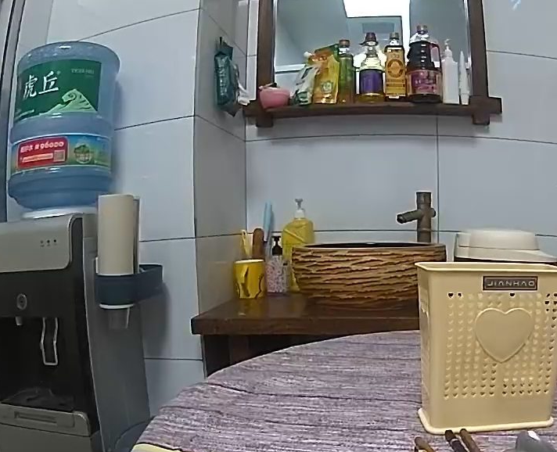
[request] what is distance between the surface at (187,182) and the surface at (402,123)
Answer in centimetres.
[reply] Approx. 68.3 centimetres.
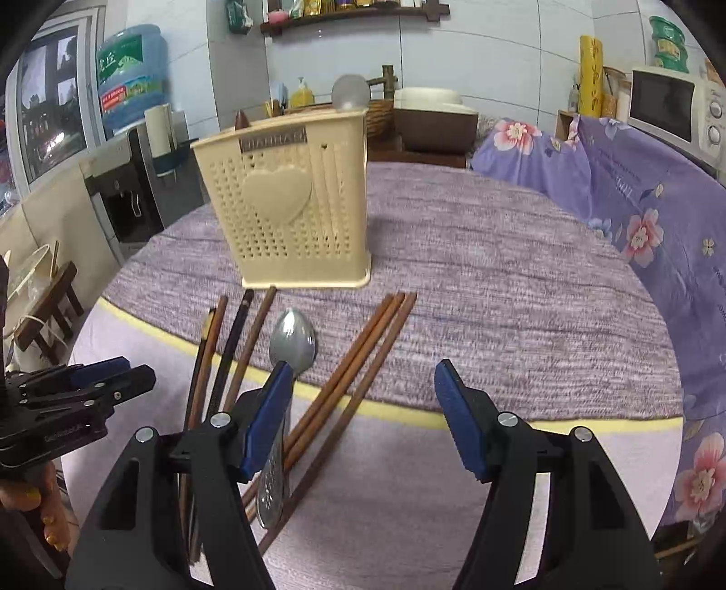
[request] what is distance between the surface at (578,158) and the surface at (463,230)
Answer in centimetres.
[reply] Approx. 69.6 centimetres.
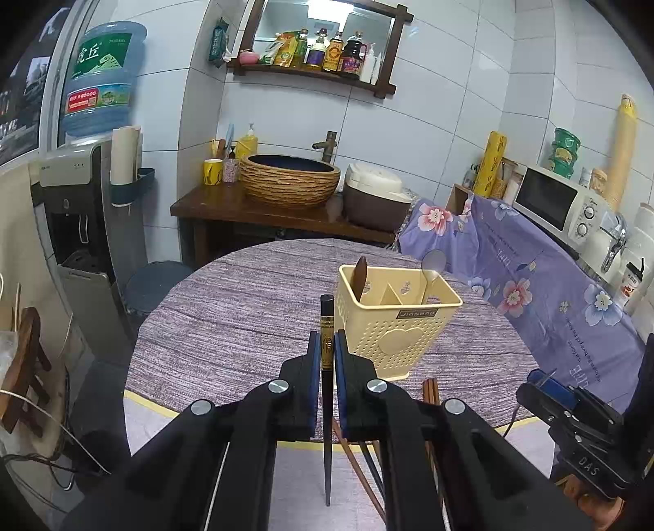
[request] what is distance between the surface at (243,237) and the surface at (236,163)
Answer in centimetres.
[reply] Approx. 34.4 centimetres.
